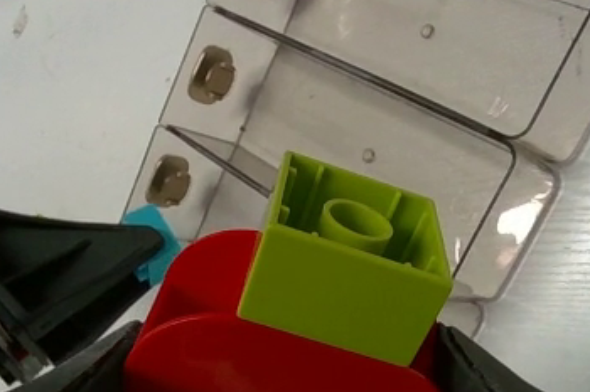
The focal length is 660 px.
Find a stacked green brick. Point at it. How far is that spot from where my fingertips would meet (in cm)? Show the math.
Where the fingertips would meet: at (294, 340), depth: about 14.9 cm
Stacked green brick: at (346, 268), depth: about 10.5 cm
Forward = object depth - fingertip depth = 10.5 - 14.9 = -4.4 cm
Right of the fingertips: about 1.0 cm
Down from the fingertips: about -1.6 cm
Straight-line distance = sqrt(forward^2 + right^2 + down^2) = sqrt((-4.4)^2 + 1.0^2 + (-1.6)^2) = 4.8 cm
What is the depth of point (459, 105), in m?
0.365
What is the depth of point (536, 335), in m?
0.330
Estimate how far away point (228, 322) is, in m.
0.111
